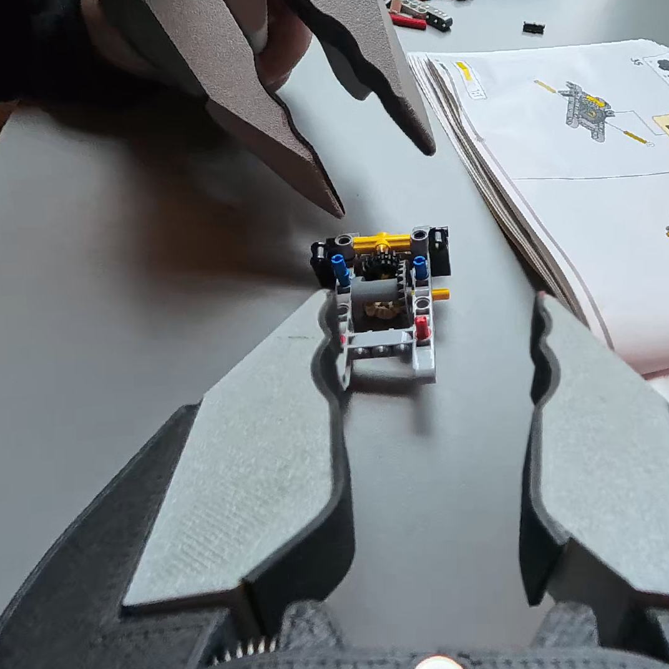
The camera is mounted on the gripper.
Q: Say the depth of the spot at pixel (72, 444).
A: The camera is 19 cm from the spot at pixel (72, 444).
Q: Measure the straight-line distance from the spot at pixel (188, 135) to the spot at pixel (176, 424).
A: Around 24 cm, point to point.
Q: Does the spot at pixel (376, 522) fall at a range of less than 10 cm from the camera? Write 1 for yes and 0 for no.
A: 0
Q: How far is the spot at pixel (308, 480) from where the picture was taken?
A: Close to 8 cm.
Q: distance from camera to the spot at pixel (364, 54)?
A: It's roughly 20 cm from the lens.
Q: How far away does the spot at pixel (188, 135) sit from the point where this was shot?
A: Maybe 30 cm.
